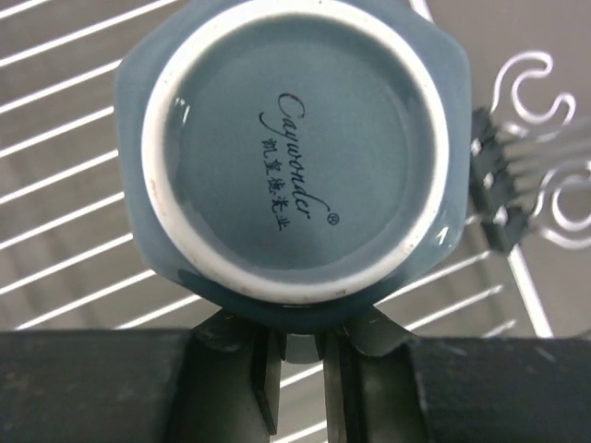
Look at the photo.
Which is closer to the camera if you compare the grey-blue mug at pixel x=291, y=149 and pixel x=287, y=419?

the grey-blue mug at pixel x=291, y=149

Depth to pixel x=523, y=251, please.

267 mm

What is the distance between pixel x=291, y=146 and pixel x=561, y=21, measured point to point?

310 mm

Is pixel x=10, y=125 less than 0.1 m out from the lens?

no

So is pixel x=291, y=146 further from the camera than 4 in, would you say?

no

